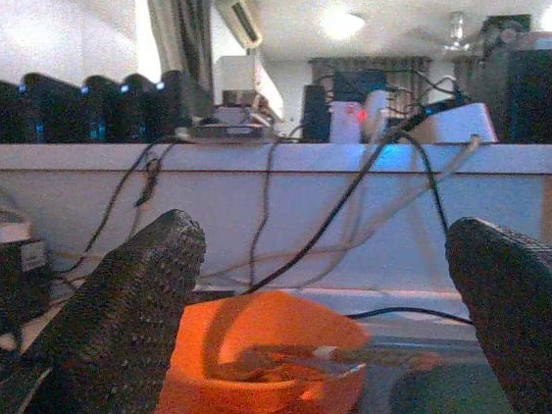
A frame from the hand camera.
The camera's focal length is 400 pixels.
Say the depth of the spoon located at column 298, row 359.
35.9 cm
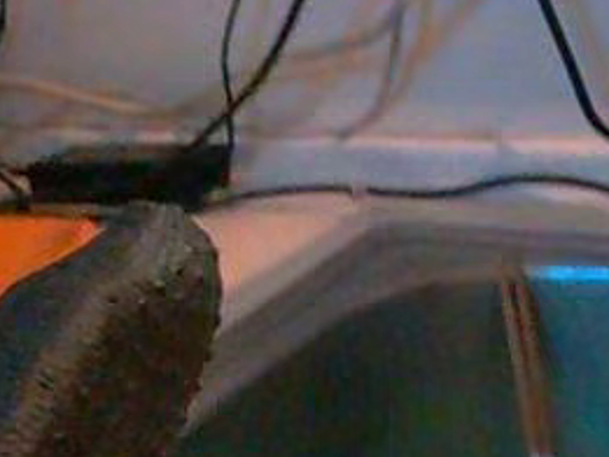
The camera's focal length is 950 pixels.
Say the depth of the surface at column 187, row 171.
66.9 cm
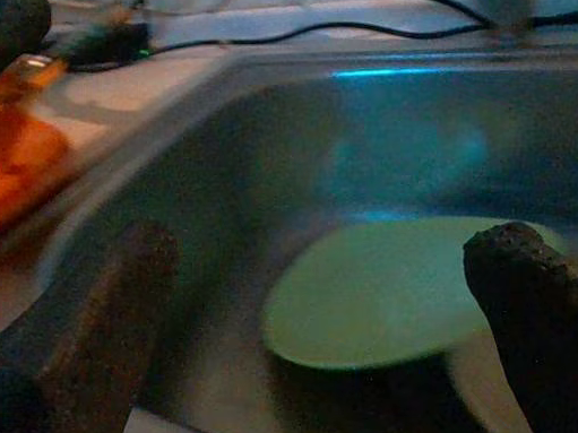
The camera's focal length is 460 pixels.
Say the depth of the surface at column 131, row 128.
36.9 cm
